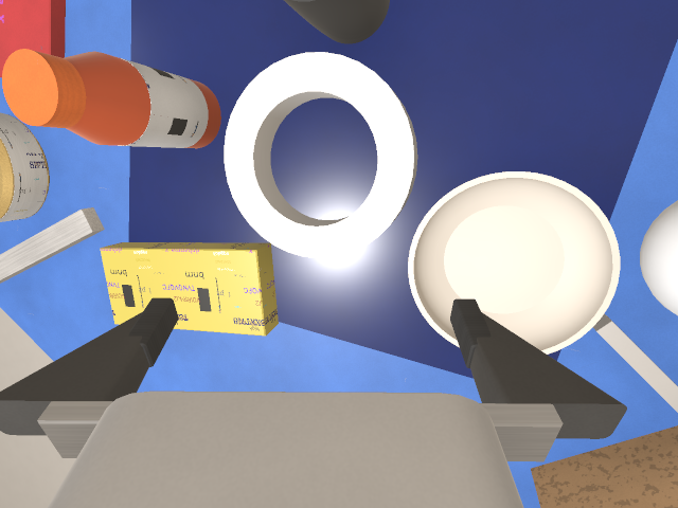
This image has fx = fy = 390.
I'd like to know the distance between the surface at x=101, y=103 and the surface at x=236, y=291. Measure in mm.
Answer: 132
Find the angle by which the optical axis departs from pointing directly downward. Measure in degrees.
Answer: 21
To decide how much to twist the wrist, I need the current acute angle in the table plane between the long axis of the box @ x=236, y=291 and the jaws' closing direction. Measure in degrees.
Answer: 3
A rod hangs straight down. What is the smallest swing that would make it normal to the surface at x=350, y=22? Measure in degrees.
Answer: 88
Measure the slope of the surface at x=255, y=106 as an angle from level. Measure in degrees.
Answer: 0
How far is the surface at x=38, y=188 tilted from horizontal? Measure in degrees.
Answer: 90
